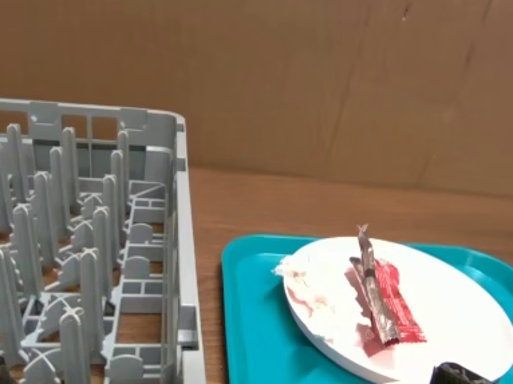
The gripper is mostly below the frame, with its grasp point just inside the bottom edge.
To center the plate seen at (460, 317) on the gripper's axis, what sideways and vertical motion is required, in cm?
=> 20.3 centimeters to the right; 16.1 centimeters down
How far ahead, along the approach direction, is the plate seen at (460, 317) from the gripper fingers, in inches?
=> 9.0 inches
